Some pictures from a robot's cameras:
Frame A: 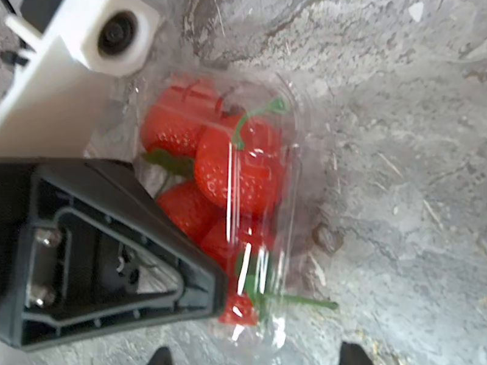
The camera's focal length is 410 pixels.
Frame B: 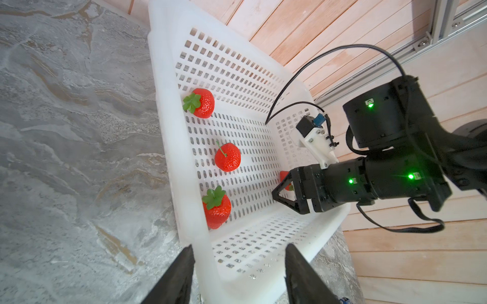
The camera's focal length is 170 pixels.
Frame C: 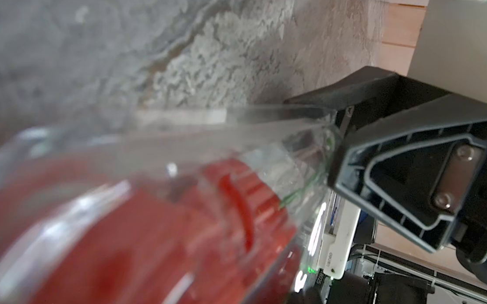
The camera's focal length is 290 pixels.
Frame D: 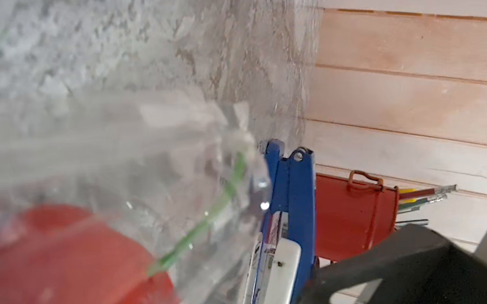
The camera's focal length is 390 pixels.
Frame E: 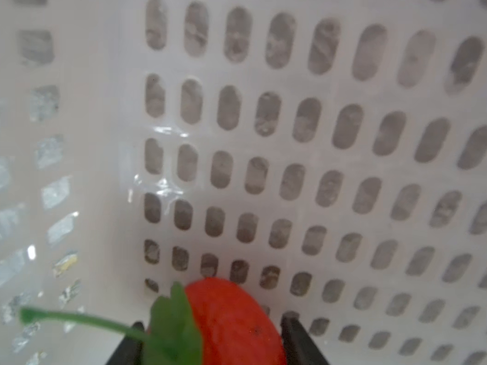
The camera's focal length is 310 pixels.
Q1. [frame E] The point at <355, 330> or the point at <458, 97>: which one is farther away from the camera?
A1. point at <355, 330>

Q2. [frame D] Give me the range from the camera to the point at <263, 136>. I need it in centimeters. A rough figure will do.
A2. 27

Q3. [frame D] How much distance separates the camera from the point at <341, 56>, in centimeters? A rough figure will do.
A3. 55

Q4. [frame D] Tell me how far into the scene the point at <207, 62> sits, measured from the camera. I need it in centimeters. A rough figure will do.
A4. 15

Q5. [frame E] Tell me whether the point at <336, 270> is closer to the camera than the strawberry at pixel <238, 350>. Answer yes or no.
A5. No.

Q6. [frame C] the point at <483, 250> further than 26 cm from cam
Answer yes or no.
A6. No.

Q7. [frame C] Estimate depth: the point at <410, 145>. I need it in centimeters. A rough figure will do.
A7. 10

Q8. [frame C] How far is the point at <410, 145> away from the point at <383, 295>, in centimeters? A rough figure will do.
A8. 35

